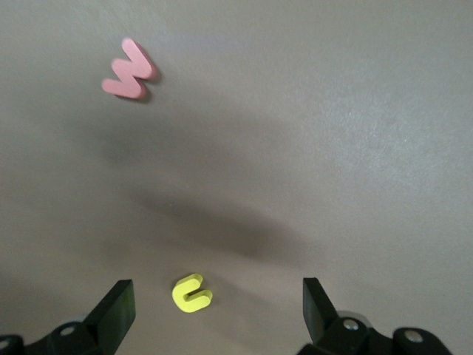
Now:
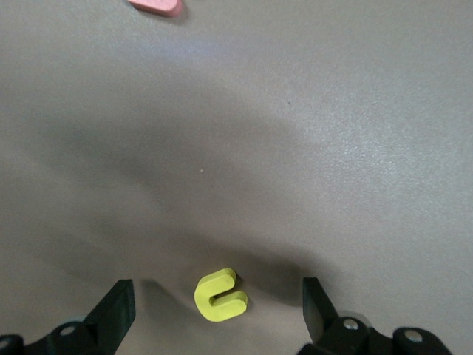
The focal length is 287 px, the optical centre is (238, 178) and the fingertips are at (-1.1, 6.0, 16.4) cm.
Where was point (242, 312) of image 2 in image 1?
[207, 305]
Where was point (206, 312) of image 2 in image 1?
[181, 305]
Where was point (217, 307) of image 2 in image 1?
[190, 301]
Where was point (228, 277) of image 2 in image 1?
[195, 280]
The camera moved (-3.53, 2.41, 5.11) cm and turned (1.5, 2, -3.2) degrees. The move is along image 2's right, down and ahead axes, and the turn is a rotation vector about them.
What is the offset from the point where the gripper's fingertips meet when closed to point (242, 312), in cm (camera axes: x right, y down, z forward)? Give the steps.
Match in image 1: (207, 305)
Lens distortion: small
Corrected for the turn = (207, 305) rotated by (-1.5, -2, 3.2) degrees = (189, 312)
Parallax in x = 189 - 242 = -53 px
Pixels from centre = 189 - 238 = -49 px
Depth = (focal length × move right - pixels from centre × move ahead) / parallax = (287 × (-3.53) - (-49) × 5.11) / (-53) = (-1013.11 - (-250.39)) / (-53) = -762.72 / (-53) = 14.4 cm
Right of the camera = (x - centre x) × depth / focal length = (242 - 238) × 14.4 / 287 = 0.2 cm
Down from the camera = (y - centre y) × depth / focal length = (312 - 178) × 14.4 / 287 = 6.7 cm
From the fingertips = (right, down, depth) - fingertips = (0.2, 6.7, 14.4) - (-1.1, 6.0, 16.4) = (1.3, 0.7, -2.0) cm
If I closed now, would that point be between the fingertips? yes
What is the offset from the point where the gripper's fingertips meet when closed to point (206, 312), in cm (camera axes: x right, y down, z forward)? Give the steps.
Match in image 1: (181, 305)
Lens distortion: small
Corrected for the turn = (181, 305) rotated by (-1.5, -2, 3.2) degrees = (162, 311)
Parallax in x = 162 - 206 = -44 px
Pixels from centre = 162 - 238 = -76 px
Depth = (focal length × move right - pixels from centre × move ahead) / parallax = (287 × (-3.53) - (-76) × 5.11) / (-44) = (-1013.11 - (-388.36)) / (-44) = -624.75 / (-44) = 14.2 cm
Right of the camera = (x - centre x) × depth / focal length = (206 - 238) × 14.2 / 287 = -1.6 cm
Down from the camera = (y - centre y) × depth / focal length = (312 - 178) × 14.2 / 287 = 6.6 cm
From the fingertips = (right, down, depth) - fingertips = (-1.6, 6.6, 14.2) - (-1.1, 6.0, 16.4) = (-0.5, 0.6, -2.2) cm
If I closed now, would that point be between the fingertips? yes
